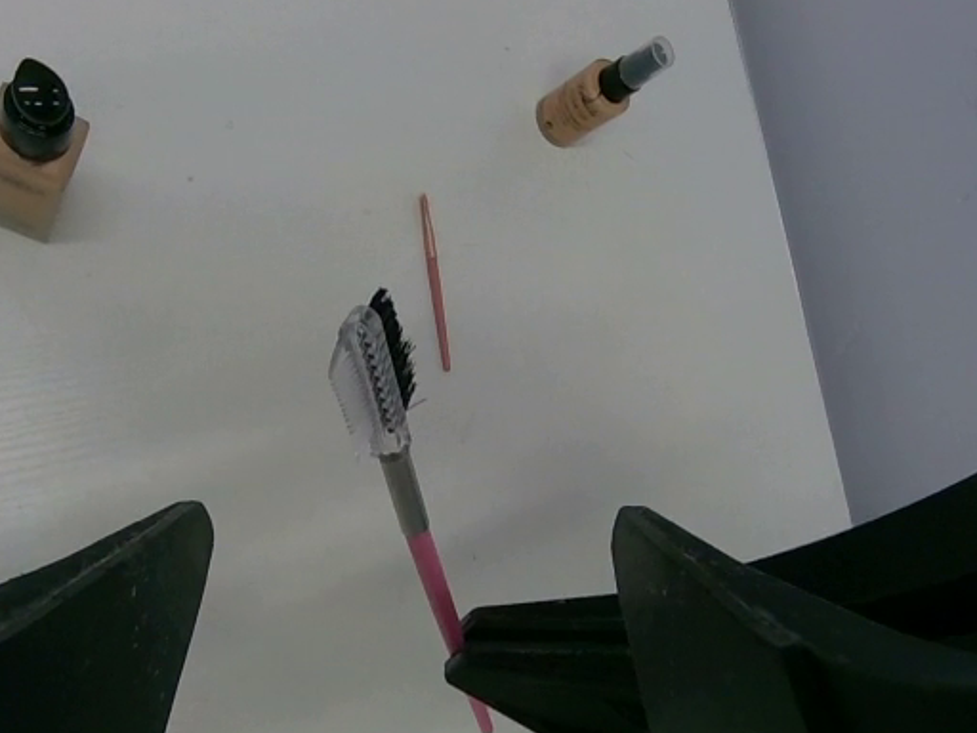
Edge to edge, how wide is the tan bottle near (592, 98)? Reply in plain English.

Probably around 3.5 cm.

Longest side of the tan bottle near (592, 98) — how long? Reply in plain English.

I'd guess 9.4 cm.

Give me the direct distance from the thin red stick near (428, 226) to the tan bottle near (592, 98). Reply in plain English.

Approximately 13.5 cm.

